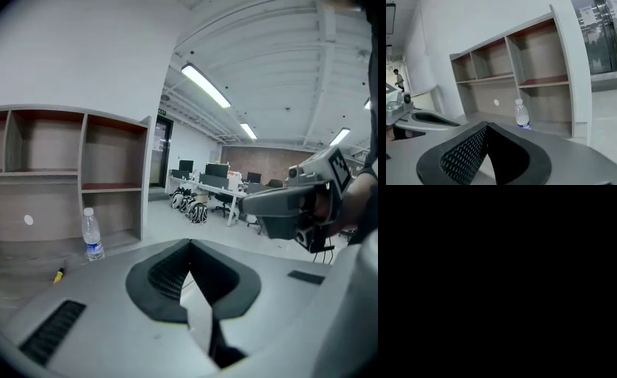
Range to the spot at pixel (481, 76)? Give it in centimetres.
76.4 cm
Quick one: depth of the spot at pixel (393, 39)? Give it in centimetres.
216.2 cm
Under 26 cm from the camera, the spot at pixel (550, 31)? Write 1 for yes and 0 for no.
0
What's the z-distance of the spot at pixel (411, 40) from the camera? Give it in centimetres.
199.1 cm
